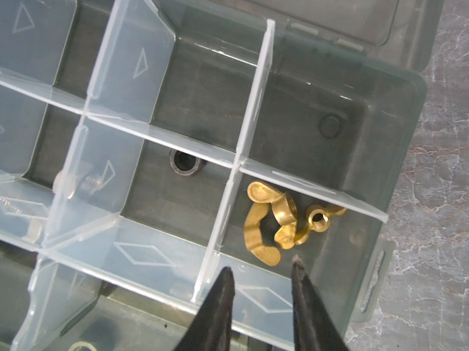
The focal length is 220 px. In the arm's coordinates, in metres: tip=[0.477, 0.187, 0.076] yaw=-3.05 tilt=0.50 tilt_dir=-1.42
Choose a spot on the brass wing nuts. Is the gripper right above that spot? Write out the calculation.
Brass wing nuts: at (285, 212)
Spot straight below the gripper: (265, 242)
Offset right in the image ≈ 0.013 m
Offset up in the image ≈ 0.020 m
Image right, in the arm's axes = (cos(yaw), sin(yaw)) = (cos(-3.05), sin(-3.05)) = (-0.996, -0.091)
Image up, in the arm's axes = (-sin(yaw), cos(yaw)) = (0.091, -0.996)
Move = offset right × image right + offset up × image up = 0.013 × (-0.996, -0.091) + 0.020 × (0.091, -0.996) = (-0.011, -0.021) m
Goal = tip + move = (0.477, 0.187) + (-0.011, -0.021) = (0.466, 0.166) m
Length of the move = √((-0.011)² + (-0.021)²) = 0.024 m
Lined up (within 0.02 m)? 0.024 ≥ 0.02, so no
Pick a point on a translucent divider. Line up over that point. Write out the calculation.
Translucent divider: at (214, 239)
Spot straight below the gripper: (265, 242)
Offset right in the image ≈ -0.024 m
Offset up in the image ≈ 0.016 m
Image right, in the arm's axes = (cos(yaw), sin(yaw)) = (cos(-3.05), sin(-3.05)) = (-0.996, -0.091)
Image up, in the arm's axes = (-sin(yaw), cos(yaw)) = (0.091, -0.996)
Move = offset right × image right + offset up × image up = -0.024 × (-0.996, -0.091) + 0.016 × (0.091, -0.996) = (0.025, -0.014) m
Goal = tip + move = (0.477, 0.187) + (0.025, -0.014) = (0.502, 0.173) m
Length of the move = √(0.025² + (-0.014)²) = 0.029 m
Lined up to begin with (within 0.02 m)? 0.029 ≥ 0.02, so no
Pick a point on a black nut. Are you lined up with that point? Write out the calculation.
Black nut: at (181, 163)
Spot straight below the gripper: (265, 242)
Offset right in the image ≈ -0.058 m
Offset up in the image ≈ 0.048 m
Image right, in the arm's axes = (cos(yaw), sin(yaw)) = (cos(-3.05), sin(-3.05)) = (-0.996, -0.091)
Image up, in the arm's axes = (-sin(yaw), cos(yaw)) = (0.091, -0.996)
Move = offset right × image right + offset up × image up = -0.058 × (-0.996, -0.091) + 0.048 × (0.091, -0.996) = (0.062, -0.043) m
Goal = tip + move = (0.477, 0.187) + (0.062, -0.043) = (0.539, 0.144) m
Length of the move = √(0.062² + (-0.043)²) = 0.075 m
Lined up (within 0.02 m)? 0.075 ≥ 0.02, so no
